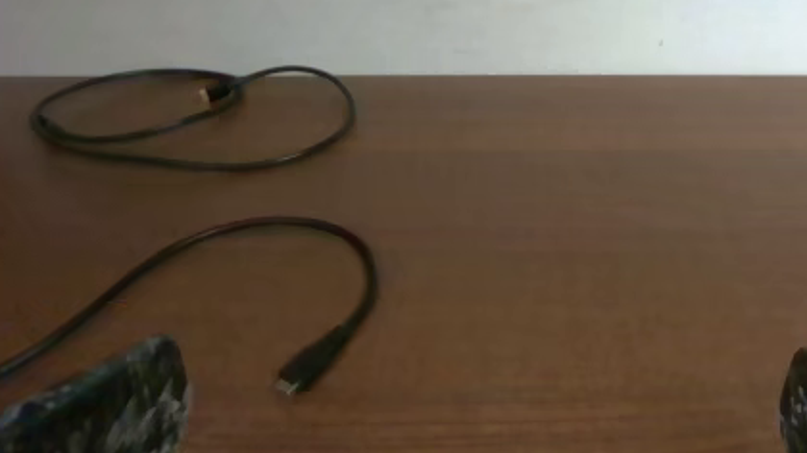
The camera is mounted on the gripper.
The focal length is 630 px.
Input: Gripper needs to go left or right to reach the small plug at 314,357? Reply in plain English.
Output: The lateral correction needed for the small plug at 314,357 is to the left.
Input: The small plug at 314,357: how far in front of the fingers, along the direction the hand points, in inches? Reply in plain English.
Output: The approach-axis offset between the TCP and the small plug at 314,357 is 6.5 in.
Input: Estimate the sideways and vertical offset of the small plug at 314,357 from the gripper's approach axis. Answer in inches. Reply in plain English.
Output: Aligning the claw with the small plug at 314,357 in the end effector's frame takes 3.6 in to the left and 6.2 in down.
